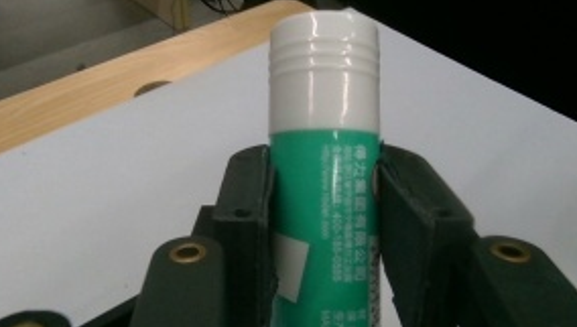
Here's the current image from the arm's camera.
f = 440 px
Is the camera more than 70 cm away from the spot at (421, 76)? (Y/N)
N

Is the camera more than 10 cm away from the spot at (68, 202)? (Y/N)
Y

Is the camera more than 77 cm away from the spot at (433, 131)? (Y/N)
N

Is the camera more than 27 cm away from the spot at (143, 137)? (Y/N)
Y

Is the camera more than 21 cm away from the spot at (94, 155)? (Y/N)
Y

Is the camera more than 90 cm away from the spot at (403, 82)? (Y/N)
N

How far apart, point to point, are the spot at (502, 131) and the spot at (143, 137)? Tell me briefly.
Estimated: 30.6 cm.

